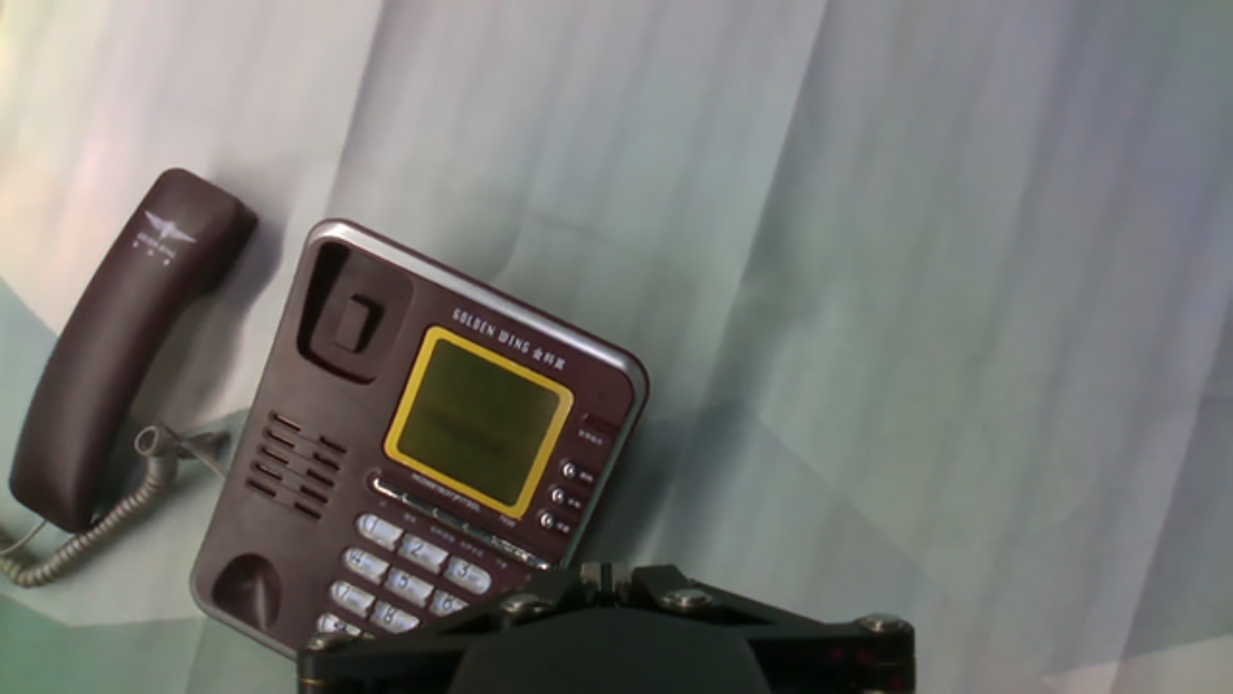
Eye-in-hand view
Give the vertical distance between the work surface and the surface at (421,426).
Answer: around 5.3 cm
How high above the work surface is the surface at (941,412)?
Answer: around 0.0 cm
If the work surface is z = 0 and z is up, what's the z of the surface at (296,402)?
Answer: around 4.9 cm
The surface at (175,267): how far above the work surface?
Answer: around 3.3 cm
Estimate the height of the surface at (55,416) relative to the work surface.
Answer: around 3.2 cm
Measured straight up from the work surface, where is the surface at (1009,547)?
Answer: around 0.0 cm
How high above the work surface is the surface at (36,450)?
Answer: around 2.9 cm
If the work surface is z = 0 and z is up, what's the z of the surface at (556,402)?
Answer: around 6.2 cm
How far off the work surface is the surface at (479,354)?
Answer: around 6.3 cm
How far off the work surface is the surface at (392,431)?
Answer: around 5.1 cm
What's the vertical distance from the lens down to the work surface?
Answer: around 43.4 cm
